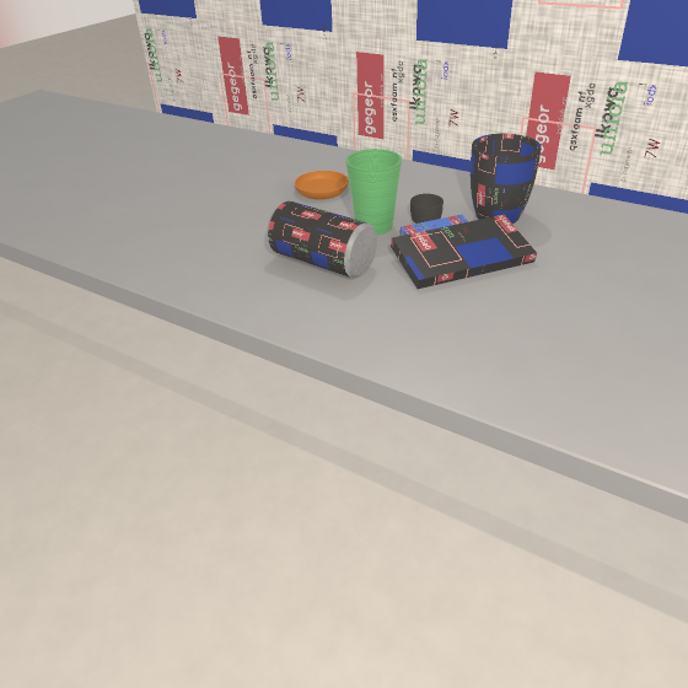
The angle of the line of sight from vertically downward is 52 deg.
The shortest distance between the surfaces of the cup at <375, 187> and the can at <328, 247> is 2.0 inches.
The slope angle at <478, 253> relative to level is 10 deg.
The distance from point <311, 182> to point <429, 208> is 8.7 inches.
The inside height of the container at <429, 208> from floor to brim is 0.9 inches.
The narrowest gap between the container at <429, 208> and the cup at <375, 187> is 0.9 inches.
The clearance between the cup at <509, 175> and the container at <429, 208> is 1.5 inches.
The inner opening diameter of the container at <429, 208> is 1.7 inches.
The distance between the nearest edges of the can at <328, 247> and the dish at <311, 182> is 4.6 inches.
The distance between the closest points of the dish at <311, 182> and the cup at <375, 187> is 3.0 inches.
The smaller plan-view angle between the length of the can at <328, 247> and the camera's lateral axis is 35 deg.
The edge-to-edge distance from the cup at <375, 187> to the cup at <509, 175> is 3.6 inches.
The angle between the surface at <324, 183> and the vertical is 89 deg.
